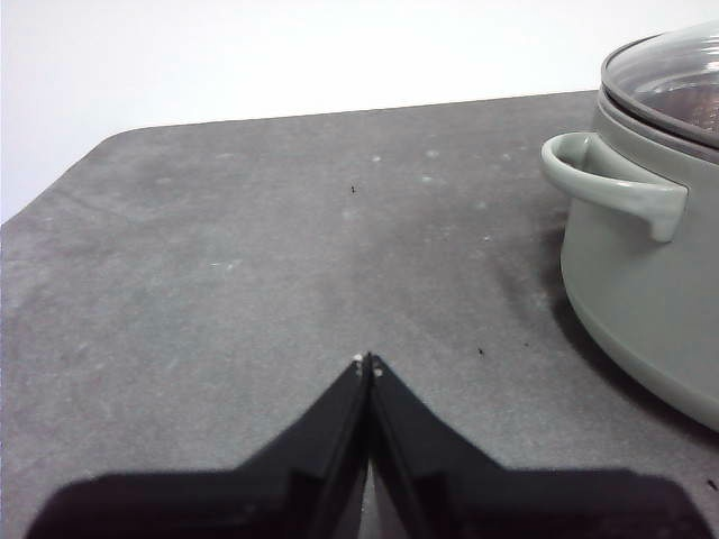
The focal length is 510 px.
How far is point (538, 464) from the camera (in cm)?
23.7
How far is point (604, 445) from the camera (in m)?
0.24
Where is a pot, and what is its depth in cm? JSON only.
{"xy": [640, 176], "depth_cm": 21.2}
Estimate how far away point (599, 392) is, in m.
0.27
